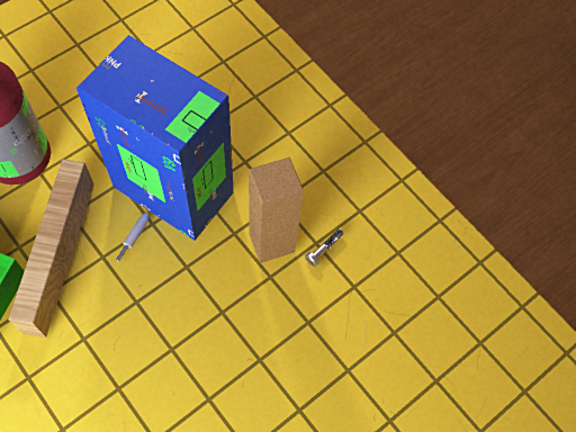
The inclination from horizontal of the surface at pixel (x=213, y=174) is 90°.
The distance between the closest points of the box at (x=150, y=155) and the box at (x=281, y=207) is 3.8 cm.
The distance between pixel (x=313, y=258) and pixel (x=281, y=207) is 10.4 cm.
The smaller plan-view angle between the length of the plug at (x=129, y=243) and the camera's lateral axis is 64°.
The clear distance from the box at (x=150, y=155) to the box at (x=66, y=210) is 2.0 cm.
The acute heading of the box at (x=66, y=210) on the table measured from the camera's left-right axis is 81°.
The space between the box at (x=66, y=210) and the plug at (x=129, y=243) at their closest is 4.2 cm.
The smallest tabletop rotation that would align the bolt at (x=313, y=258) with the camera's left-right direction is 46°.
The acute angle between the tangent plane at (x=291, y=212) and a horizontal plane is 90°.
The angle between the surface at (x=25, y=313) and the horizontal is 0°.
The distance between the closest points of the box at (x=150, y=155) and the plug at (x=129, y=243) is 0.5 cm.
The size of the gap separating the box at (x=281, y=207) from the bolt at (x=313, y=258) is 1.1 cm.
